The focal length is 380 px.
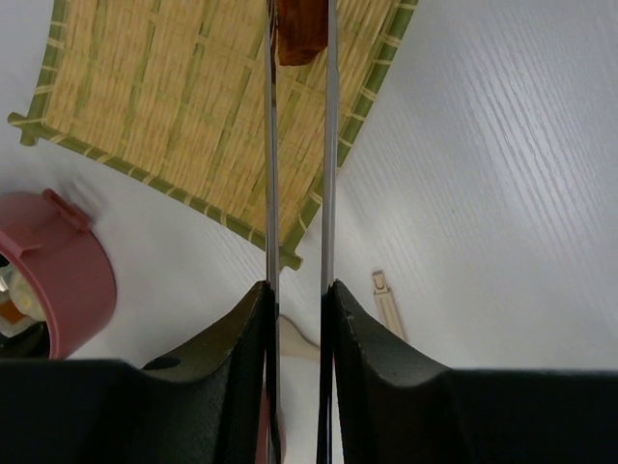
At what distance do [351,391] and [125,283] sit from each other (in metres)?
0.292

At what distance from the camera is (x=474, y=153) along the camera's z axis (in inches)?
8.96

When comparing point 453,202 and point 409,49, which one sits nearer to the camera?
point 409,49

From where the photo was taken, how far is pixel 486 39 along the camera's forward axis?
20.6 centimetres

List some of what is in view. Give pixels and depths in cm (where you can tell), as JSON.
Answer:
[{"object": "orange-brown food slab", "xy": [301, 34]}, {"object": "yellow woven mat", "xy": [165, 106], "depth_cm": 25.4}]

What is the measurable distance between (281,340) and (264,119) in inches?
6.70

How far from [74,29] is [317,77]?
0.165 m

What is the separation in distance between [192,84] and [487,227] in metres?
0.212

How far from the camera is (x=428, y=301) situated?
0.881ft

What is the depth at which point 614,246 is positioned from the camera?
229 mm

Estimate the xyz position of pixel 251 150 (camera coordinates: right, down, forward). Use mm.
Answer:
(-38, -56, 251)

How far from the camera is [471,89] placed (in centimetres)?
21.6

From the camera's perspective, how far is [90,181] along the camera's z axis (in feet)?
0.965

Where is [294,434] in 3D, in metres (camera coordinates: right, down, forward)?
(-0.013, 0.182, 0.343)

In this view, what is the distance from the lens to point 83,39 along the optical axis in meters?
0.247

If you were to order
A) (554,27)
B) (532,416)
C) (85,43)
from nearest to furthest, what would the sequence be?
(532,416)
(554,27)
(85,43)

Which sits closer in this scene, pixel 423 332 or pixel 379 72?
pixel 379 72

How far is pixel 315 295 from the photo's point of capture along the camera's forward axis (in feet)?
0.940
